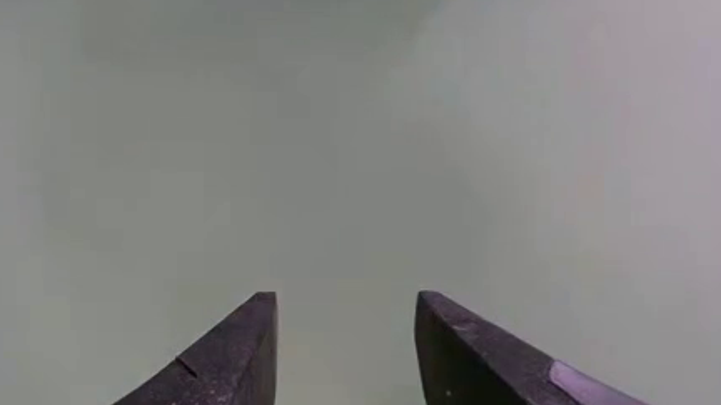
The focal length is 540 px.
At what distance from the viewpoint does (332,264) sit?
8.34 inches

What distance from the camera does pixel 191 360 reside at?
7.2 centimetres

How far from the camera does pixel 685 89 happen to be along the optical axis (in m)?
0.22

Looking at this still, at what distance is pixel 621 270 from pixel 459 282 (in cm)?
6.3

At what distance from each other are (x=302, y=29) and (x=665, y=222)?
160mm

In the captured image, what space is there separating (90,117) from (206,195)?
57 mm

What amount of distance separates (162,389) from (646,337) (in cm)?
20.7

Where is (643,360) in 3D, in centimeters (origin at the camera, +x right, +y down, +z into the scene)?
(10.9, 6.2, 21.7)

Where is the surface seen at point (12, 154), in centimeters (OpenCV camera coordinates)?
(-14.0, -2.0, 20.7)

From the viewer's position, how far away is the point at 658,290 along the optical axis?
8.62 inches

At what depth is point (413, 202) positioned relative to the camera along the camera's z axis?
0.21m

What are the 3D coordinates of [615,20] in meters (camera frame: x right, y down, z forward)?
(0.098, -0.070, 0.224)

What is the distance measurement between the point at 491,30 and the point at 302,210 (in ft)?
0.34

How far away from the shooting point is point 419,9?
22.0 cm

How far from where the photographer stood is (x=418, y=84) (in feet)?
0.72

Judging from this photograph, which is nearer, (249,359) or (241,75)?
(249,359)

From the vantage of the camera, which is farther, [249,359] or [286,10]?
[286,10]

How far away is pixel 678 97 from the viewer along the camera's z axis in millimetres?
224

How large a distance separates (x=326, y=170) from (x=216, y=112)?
0.05m

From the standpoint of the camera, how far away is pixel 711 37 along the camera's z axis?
0.23 meters
